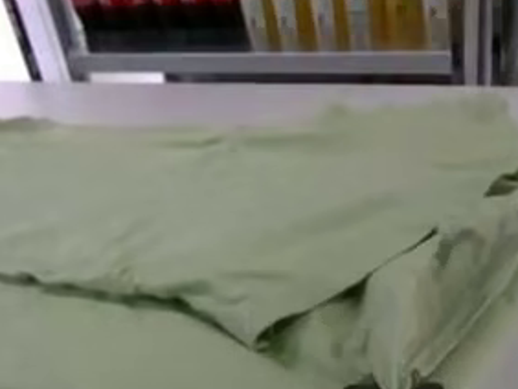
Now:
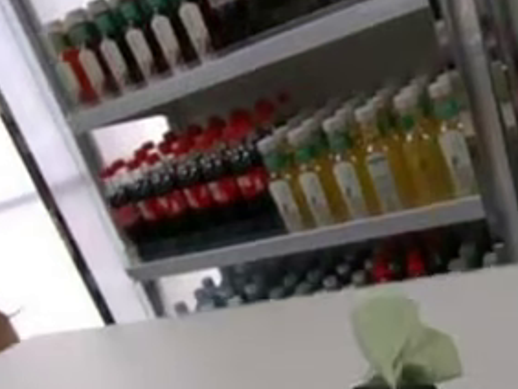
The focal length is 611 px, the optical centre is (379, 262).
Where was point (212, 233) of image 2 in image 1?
[171, 36]
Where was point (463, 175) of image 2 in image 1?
[438, 28]
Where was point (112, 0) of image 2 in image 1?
out of view
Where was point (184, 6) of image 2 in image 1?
out of view
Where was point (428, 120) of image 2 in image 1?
out of view
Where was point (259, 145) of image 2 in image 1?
out of view
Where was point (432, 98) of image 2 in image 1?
out of view
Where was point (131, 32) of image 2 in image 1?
out of view
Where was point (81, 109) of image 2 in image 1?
out of view
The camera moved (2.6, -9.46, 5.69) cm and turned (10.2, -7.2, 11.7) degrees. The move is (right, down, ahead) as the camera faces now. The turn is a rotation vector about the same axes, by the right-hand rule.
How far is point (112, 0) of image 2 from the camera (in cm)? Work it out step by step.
In image 1: out of view, so can't triangulate
Depth by eye ≈ 121.9 cm
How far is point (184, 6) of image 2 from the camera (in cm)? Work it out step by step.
In image 1: out of view, so can't triangulate
Depth by eye ≈ 113.7 cm
